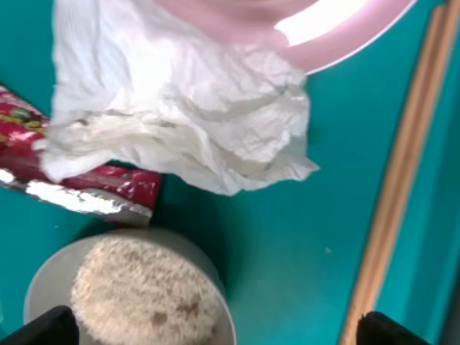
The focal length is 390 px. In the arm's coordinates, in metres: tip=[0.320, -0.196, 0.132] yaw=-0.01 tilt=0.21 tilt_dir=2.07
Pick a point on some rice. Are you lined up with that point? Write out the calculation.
Rice: pixel (147, 309)
Where the gripper would land: (241, 192)
Error right in the picture ~ -0.055 m
Error up in the picture ~ -0.078 m
Picture right, in the arm's axes = (cos(yaw), sin(yaw)) = (cos(-0.01), sin(-0.01)) = (1.000, -0.010)
Picture up, in the arm's axes = (-sin(yaw), cos(yaw)) = (0.010, 1.000)
Move = error right * picture right + error up * picture up = -0.055 * (1.000, -0.010) + (-0.078) * (0.010, 1.000) = (-0.056, -0.077) m
Target = tip + move = (0.320, -0.196) + (-0.056, -0.077) = (0.264, -0.273) m
Length of the move = sqrt((-0.056)**2 + (-0.077)**2) = 0.095 m
Lined up (within 0.02 m)? 0.095 >= 0.02, so no
